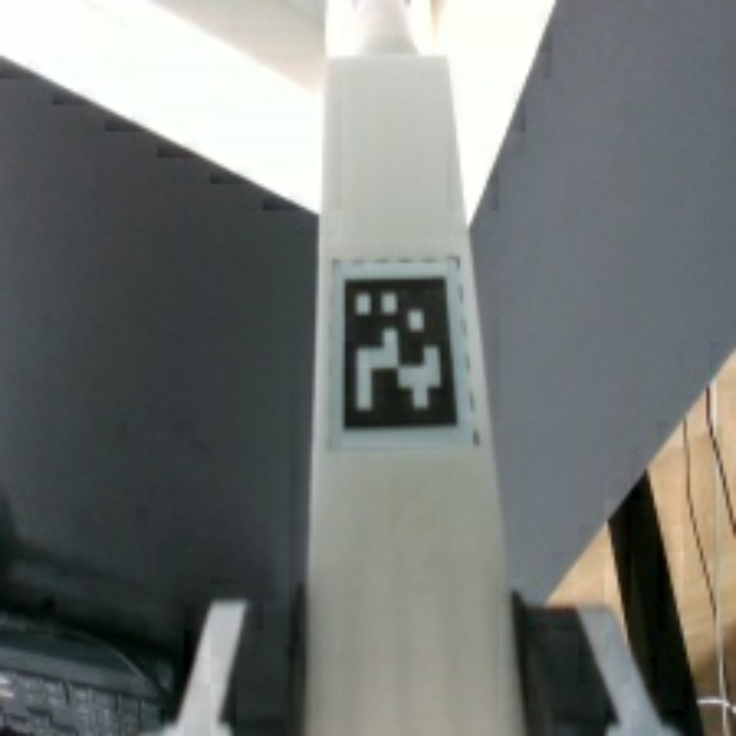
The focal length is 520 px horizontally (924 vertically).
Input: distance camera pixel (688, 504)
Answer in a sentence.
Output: The depth is 157.4 cm.
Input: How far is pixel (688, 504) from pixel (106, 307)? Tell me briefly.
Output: Best guess: 172.4 cm.
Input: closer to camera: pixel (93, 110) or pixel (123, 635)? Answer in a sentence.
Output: The closer one is pixel (93, 110).
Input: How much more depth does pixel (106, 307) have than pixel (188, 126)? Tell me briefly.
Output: 7.8 cm.
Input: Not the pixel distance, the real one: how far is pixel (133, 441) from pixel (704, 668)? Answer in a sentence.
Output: It's about 233.6 cm.
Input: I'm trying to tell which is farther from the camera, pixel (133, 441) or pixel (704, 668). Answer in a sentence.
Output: Pixel (704, 668) lies farther out.
